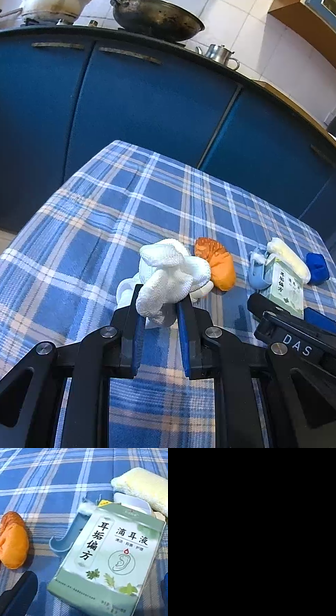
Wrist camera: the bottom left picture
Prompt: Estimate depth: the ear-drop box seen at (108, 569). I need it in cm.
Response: 10.6

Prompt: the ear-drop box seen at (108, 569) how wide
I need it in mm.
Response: 55

